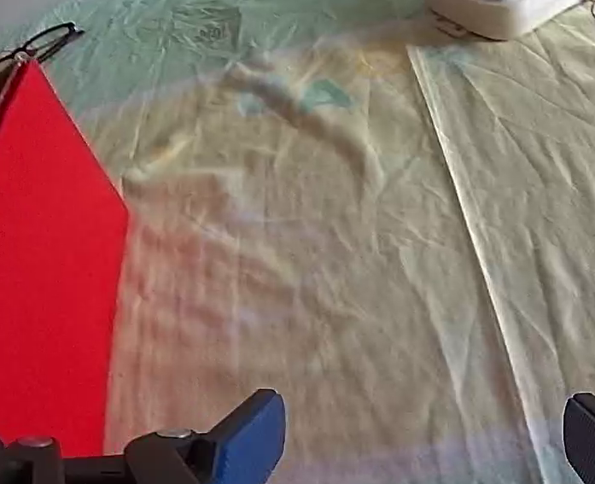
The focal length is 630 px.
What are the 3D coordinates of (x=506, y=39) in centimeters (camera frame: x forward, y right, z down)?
(40.2, 13.8, -13.9)

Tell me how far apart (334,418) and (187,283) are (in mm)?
121

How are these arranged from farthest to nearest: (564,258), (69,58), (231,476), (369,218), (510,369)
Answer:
(69,58) → (369,218) → (564,258) → (510,369) → (231,476)

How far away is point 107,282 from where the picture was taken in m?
0.36

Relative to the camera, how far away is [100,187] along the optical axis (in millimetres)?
370

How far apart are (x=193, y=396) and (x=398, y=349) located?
0.10 metres

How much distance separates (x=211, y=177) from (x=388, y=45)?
0.16 m

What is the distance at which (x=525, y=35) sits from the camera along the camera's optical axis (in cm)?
40.0

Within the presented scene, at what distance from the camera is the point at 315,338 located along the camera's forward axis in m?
0.31

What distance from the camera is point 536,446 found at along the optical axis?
0.791ft

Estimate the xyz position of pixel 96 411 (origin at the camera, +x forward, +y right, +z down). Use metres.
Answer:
(0.311, -0.107, 0.086)

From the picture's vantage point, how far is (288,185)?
377 millimetres

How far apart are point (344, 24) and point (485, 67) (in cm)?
12.5

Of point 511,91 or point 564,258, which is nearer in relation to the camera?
point 564,258

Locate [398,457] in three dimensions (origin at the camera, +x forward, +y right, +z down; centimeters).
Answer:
(25.8, 4.1, 9.2)

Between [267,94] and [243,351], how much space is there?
7.82 inches

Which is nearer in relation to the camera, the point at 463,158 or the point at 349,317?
the point at 349,317

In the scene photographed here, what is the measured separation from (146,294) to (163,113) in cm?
16.4

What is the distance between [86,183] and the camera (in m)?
0.35

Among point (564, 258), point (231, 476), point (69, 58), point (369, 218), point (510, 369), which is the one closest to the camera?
point (231, 476)

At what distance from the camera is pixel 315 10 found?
490 mm

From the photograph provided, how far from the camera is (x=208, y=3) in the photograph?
55.4 centimetres

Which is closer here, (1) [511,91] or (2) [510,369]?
(2) [510,369]
